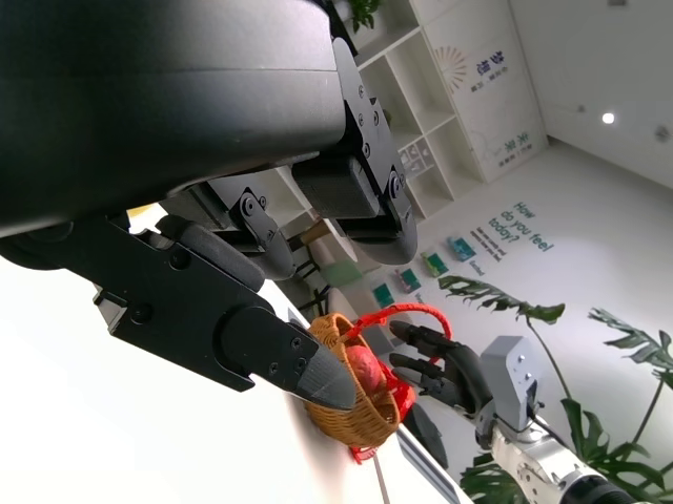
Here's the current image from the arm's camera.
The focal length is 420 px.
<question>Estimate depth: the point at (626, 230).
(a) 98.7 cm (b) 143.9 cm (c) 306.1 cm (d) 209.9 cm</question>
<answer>c</answer>
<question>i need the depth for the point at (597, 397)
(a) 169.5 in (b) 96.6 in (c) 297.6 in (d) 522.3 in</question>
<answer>b</answer>
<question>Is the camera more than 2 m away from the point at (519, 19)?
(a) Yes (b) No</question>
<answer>a</answer>
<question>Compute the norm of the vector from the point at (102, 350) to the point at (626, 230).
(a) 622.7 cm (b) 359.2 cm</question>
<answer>b</answer>
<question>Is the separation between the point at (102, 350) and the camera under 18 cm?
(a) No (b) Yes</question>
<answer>a</answer>
